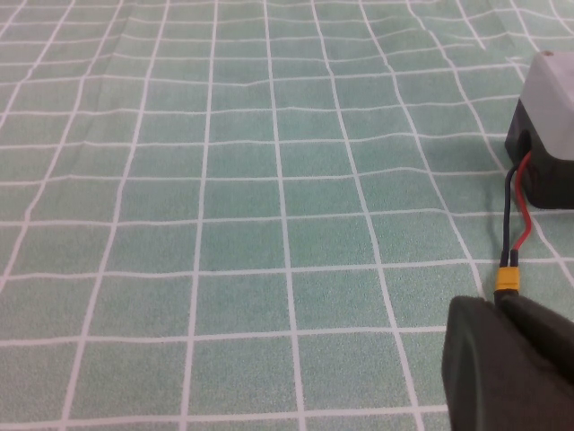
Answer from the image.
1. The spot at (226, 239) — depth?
12.7 in
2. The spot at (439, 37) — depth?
19.4 in
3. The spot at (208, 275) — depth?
11.9 in
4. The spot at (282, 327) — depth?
10.8 in
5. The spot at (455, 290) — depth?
11.1 in
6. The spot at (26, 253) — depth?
12.9 in
